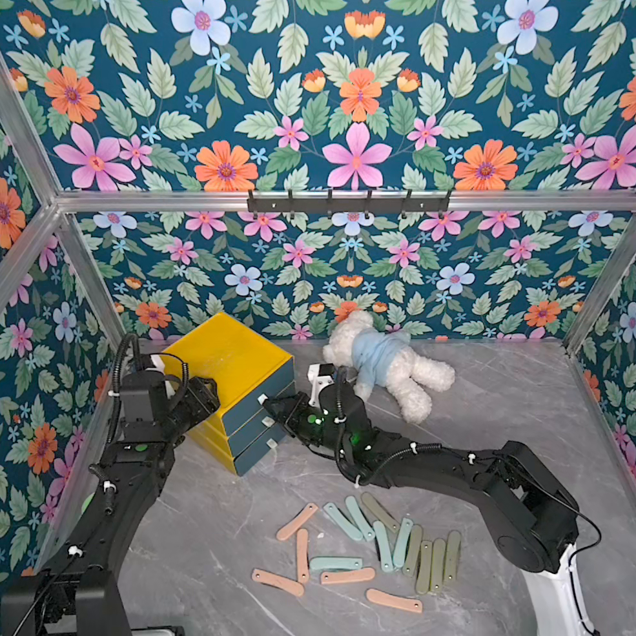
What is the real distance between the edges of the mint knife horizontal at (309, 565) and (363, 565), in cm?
9.8
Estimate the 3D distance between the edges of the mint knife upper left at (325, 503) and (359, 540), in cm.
9.5
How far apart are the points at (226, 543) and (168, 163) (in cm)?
73.1
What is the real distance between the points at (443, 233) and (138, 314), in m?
0.77
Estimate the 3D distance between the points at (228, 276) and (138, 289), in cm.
22.5
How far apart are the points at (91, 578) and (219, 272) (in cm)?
78.9
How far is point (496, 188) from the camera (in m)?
0.94
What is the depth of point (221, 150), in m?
0.88
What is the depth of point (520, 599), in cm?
83.4
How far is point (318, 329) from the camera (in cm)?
122.9
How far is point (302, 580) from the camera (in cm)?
84.9
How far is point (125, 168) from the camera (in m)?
0.91
